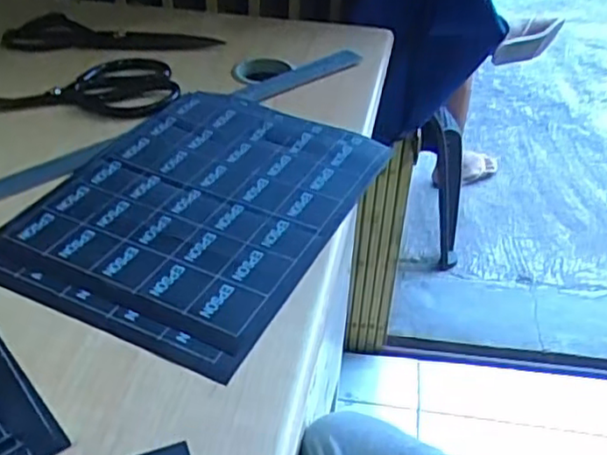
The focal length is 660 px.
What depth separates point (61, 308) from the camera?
0.424 metres

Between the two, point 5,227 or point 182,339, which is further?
point 5,227

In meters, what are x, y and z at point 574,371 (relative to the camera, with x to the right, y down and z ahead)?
(0.533, 0.284, 1.326)

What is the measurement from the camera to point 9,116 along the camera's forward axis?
586mm

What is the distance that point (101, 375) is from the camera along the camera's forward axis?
0.383m

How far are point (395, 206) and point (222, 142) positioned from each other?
0.575 m

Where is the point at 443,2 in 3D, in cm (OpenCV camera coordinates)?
(15.8, -25.5, 75.4)

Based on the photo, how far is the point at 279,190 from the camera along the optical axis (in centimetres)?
52.7

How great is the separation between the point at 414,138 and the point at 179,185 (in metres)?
0.523

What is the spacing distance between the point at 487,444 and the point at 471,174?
88.0 cm

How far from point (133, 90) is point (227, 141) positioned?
0.135m

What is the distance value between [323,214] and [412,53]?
35.3 centimetres

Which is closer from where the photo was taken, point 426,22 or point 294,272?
point 294,272

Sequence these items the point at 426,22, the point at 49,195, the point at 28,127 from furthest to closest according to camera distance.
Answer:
the point at 426,22 → the point at 28,127 → the point at 49,195

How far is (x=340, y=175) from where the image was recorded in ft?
1.785

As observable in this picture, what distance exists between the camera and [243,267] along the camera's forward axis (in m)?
0.457

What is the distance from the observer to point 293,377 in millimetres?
398

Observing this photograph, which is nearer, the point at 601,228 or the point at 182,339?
the point at 182,339

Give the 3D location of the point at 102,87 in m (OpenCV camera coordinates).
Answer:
(-0.198, -0.139, 0.647)

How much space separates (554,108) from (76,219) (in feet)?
7.047

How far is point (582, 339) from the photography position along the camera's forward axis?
1.393 metres

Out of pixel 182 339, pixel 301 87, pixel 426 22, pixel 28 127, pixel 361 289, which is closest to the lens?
pixel 182 339

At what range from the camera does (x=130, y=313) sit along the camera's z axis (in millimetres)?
420
